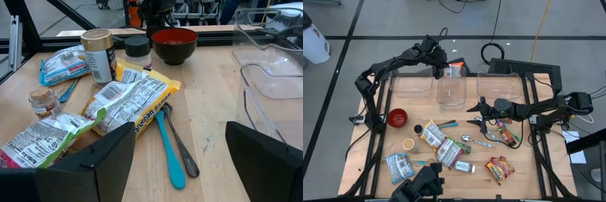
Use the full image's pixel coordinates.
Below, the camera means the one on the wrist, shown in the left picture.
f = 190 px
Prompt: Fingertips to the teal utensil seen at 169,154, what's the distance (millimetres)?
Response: Approx. 174 mm

